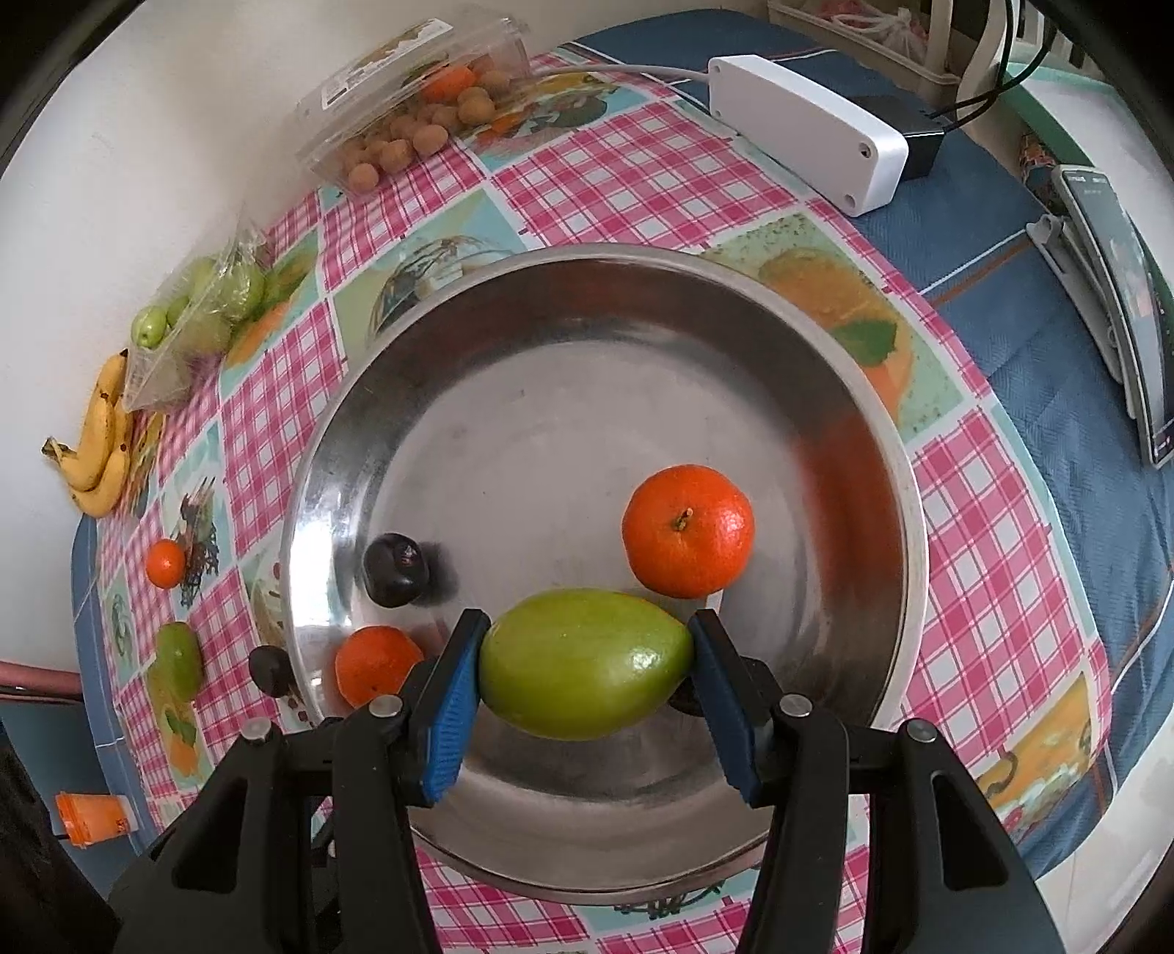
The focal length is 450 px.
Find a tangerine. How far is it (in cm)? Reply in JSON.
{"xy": [687, 528], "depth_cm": 11.9}
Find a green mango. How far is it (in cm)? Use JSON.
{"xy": [577, 664], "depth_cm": 9.5}
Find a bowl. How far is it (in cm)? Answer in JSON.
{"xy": [499, 425], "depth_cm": 17.8}
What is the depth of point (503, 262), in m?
0.15
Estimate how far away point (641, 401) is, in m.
0.16
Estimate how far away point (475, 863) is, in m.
0.12
